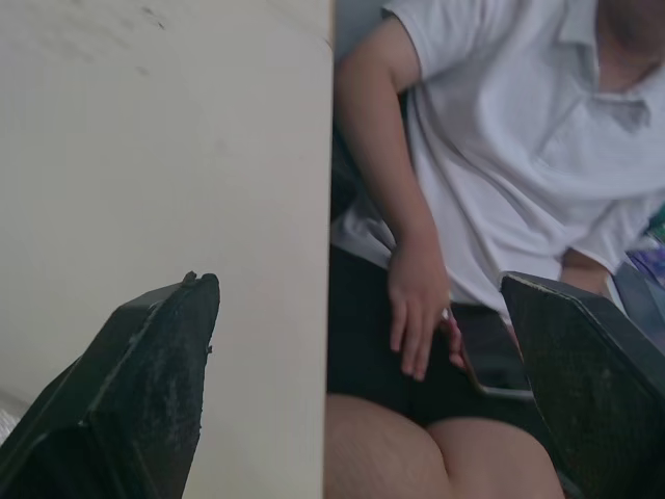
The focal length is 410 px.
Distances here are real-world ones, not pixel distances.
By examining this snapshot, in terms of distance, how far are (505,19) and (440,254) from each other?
0.31 metres

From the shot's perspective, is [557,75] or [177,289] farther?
[557,75]

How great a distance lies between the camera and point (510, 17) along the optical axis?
1.693 feet

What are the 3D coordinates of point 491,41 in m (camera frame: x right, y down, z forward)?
(0.207, -0.272, 0.532)

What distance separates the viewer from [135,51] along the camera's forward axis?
0.741 feet

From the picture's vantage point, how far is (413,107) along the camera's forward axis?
61.9 cm

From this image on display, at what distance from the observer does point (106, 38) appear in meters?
0.22

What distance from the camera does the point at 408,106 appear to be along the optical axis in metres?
0.62

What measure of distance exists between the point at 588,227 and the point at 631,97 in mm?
207

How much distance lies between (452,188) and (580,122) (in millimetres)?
188

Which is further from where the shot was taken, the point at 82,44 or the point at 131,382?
the point at 82,44

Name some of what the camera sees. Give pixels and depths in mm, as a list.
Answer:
- white shirt (519,134): 563 mm

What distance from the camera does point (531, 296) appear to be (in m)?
0.09

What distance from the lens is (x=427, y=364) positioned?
0.52 m

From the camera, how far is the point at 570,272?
0.69 metres

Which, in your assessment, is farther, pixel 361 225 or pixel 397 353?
pixel 361 225

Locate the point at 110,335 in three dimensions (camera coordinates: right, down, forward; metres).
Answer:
(-0.037, 0.014, 0.066)

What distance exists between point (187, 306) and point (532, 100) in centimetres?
59.1
